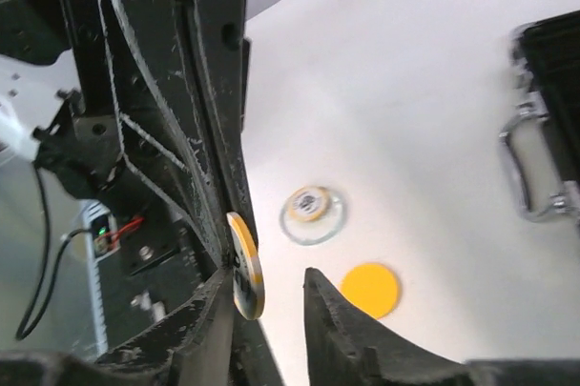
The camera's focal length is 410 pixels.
Q: fingertips to the handle at x=527, y=114, forward component along the gripper's pointing direction only?
A: 21.2 centimetres.
Q: Does the yellow token at x=369, y=286 lie closer than 50 centimetres to the tips of the claw? Write 1 for yes and 0 for no.
A: 1
Q: What's the sideways correction so the jaws line up with the handle at x=527, y=114?
A: Right by 21.8 centimetres.
